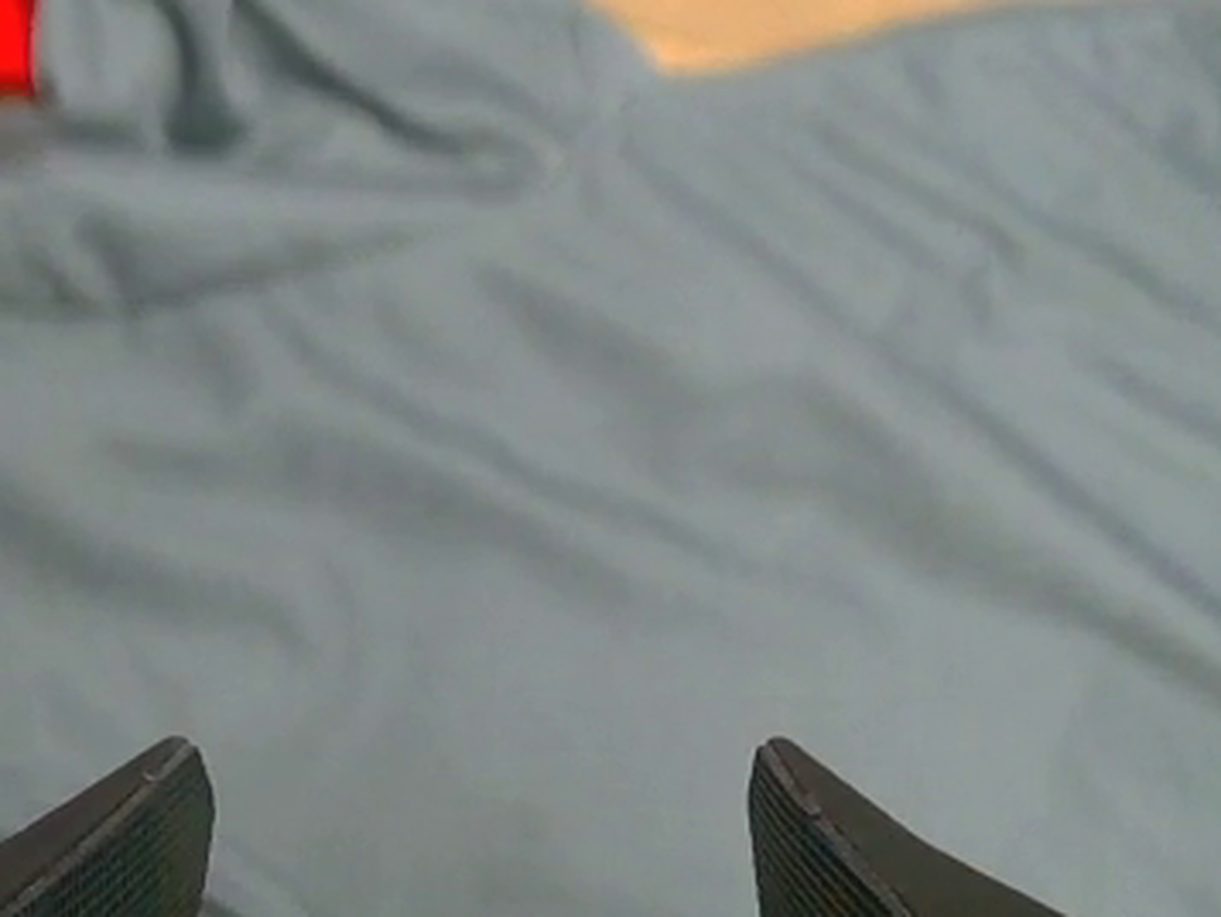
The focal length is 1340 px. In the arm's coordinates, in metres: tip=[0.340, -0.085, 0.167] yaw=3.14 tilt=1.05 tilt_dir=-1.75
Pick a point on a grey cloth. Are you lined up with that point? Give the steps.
Grey cloth: pixel (1061, 415)
Spot straight below the gripper: (300, 789)
Offset right in the picture: about 0.202 m
Offset up in the picture: about 0.099 m
Picture right, in the arm's axes = (cos(yaw), sin(yaw)) = (cos(3.14), sin(3.14)) = (-1.000, 0.002)
Picture up, in the arm's axes = (-sin(yaw), cos(yaw)) = (-0.002, -1.000)
Move = offset right * picture right + offset up * picture up = 0.202 * (-1.000, 0.002) + 0.099 * (-0.002, -1.000) = (-0.202, -0.099) m
Goal = tip + move = (0.340, -0.085) + (-0.202, -0.099) = (0.138, -0.184) m
Distance to move = sqrt((-0.202)^2 + (-0.099)^2) = 0.225 m
Lined up (within 0.02 m)? 0.225 >= 0.02, so no
